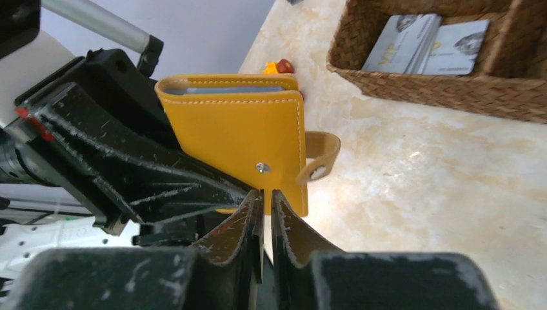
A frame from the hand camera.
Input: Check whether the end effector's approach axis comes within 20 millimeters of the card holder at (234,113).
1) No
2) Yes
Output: 1)
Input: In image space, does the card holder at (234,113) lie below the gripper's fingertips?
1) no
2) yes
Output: 1)
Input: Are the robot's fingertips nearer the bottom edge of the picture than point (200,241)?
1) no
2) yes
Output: 1)
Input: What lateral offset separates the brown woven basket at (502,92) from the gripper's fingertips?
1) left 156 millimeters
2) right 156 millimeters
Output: 2)
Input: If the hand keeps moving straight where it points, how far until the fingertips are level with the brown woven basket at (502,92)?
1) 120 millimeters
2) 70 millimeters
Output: 2)
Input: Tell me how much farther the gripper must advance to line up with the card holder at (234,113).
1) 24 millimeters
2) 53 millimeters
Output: 1)
